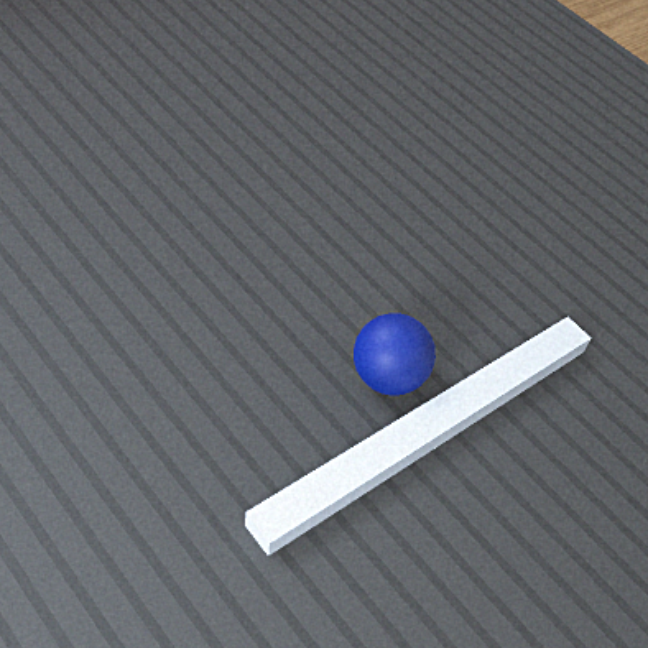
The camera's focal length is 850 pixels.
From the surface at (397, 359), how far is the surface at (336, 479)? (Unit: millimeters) ~62 mm
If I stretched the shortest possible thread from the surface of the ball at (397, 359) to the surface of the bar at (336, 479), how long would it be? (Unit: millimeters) ~8 mm
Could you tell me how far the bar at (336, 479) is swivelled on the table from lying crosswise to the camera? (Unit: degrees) ~37°
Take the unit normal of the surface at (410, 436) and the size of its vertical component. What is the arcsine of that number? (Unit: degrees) ~90°
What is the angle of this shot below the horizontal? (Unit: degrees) ~50°
